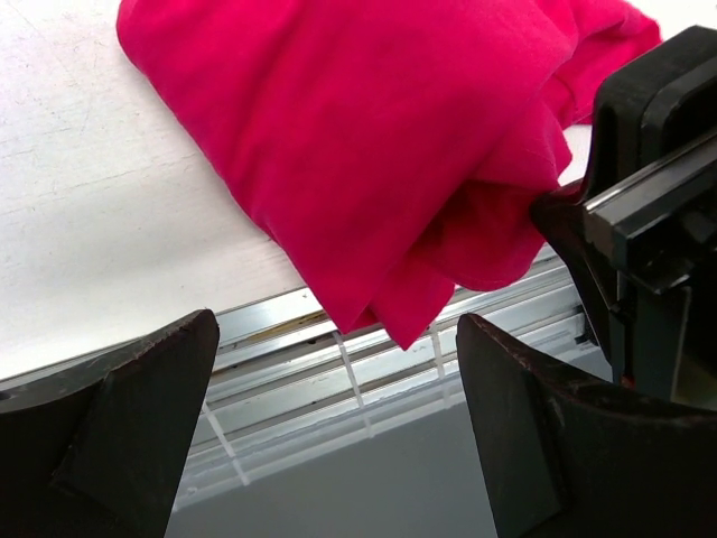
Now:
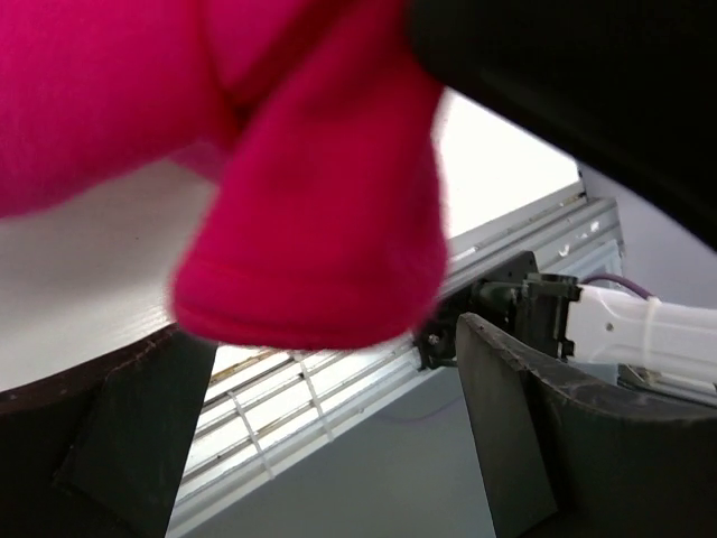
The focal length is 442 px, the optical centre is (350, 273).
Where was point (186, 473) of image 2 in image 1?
[275, 416]
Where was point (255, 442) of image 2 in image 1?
[358, 395]
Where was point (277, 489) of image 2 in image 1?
[374, 447]
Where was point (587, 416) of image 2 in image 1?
on the gripper
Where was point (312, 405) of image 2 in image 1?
[434, 364]
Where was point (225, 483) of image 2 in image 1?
[318, 433]
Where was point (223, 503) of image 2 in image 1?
[312, 452]
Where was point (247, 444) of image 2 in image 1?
[347, 396]
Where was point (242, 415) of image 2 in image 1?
[346, 363]
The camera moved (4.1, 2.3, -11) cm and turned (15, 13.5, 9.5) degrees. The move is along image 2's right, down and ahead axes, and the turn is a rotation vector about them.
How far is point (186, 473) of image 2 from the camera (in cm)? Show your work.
Same point in image 1: (275, 416)
Lens distortion: small
With the camera's turn undone = (275, 416) rotated by (-15, -13.5, -9.5) degrees = (183, 599)
Shift in y = 599 - 473 = 126 px
Pixels from centre = 599 - 273 = 326 px
Depth = (focal length * move down - pixels from centre * move ahead) / shift = (442 * 2.3 - 326 * (-11)) / 126 = (1016.6 - (-3586)) / 126 = 4602.6 / 126 = 36.5 cm
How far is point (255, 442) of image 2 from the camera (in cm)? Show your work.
Same point in image 1: (358, 395)
Lens distortion: small
With the camera's turn undone = (358, 395) rotated by (-15, -13.5, -9.5) degrees = (281, 542)
Shift in y = 542 - 442 = 100 px
Pixels from centre = 542 - 273 = 269 px
Depth = (focal length * move down - pixels from centre * move ahead) / shift = (442 * 2.3 - 269 * (-11)) / 100 = (1016.6 - (-2959)) / 100 = 3975.6 / 100 = 39.8 cm
